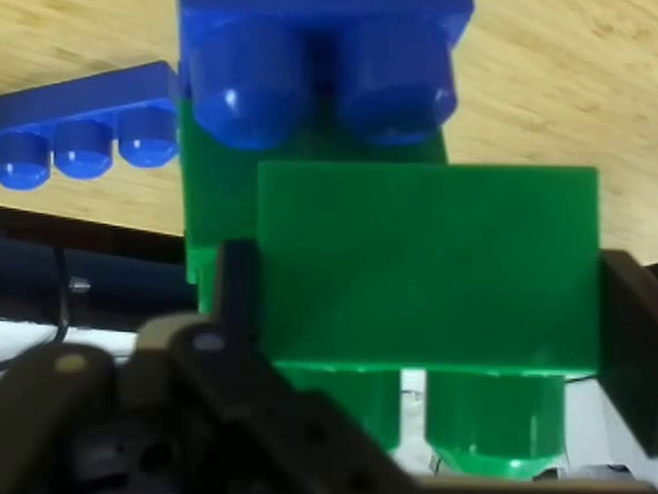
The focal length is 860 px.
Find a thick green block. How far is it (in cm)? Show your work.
Location: (429, 259)
Opposite edges: (260, 262), (597, 272)
Size in pixels = √((597 - 260)² + (272 - 262)²) = 337 px
Real size ≈ 6.0 cm
Depth = focal length · real size / size in pixels = 860 · 6.0 / 337 = 15.3 cm
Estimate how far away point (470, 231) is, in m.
0.154
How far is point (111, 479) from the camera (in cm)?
11.4
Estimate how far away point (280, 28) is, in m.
0.184
